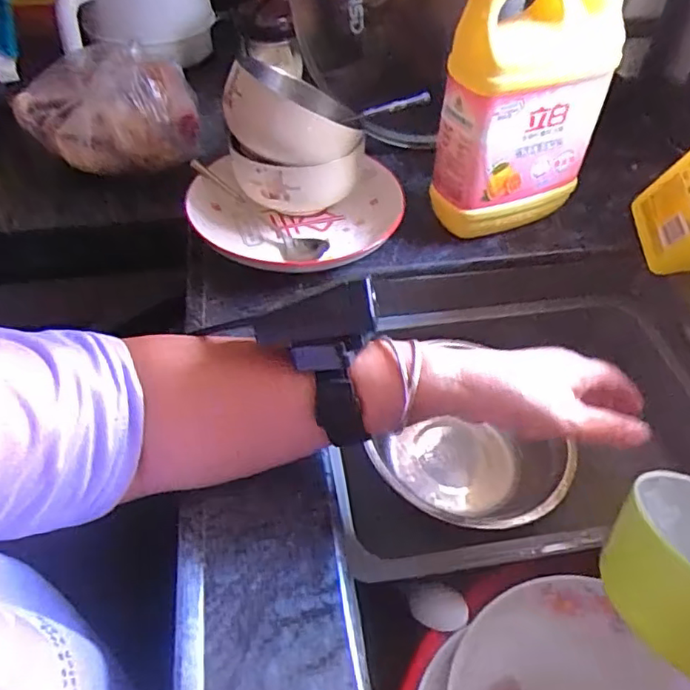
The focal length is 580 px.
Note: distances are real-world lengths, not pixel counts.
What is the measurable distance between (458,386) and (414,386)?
0.025 meters

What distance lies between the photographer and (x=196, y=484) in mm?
355

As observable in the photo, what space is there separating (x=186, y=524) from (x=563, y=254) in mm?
406

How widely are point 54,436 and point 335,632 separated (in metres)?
0.180

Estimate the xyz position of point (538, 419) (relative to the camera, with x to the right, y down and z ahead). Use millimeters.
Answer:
(108, 42, 326)

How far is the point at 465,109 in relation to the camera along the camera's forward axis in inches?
18.07

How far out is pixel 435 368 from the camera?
0.327 meters

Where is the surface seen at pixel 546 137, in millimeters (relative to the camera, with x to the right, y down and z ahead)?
(170, -175, 489)

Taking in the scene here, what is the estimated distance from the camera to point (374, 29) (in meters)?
0.729

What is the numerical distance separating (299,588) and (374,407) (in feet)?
0.369

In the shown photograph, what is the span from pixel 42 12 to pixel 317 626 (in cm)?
85.9

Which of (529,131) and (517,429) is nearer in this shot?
(517,429)

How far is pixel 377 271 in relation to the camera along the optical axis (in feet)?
1.717

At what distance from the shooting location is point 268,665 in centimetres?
30.9

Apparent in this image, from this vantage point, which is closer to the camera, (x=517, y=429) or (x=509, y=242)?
(x=517, y=429)

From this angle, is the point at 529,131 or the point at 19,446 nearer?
the point at 19,446

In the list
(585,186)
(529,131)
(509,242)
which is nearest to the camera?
(529,131)

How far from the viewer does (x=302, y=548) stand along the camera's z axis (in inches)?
13.87

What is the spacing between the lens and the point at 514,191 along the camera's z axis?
1.691 ft

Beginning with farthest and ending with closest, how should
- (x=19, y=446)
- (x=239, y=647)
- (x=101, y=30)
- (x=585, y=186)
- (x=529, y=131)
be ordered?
(x=101, y=30) > (x=585, y=186) > (x=529, y=131) > (x=239, y=647) > (x=19, y=446)

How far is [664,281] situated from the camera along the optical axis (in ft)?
1.811

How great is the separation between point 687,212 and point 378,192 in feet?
0.878

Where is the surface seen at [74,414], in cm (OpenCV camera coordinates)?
(-13.0, 3.4, 28.3)
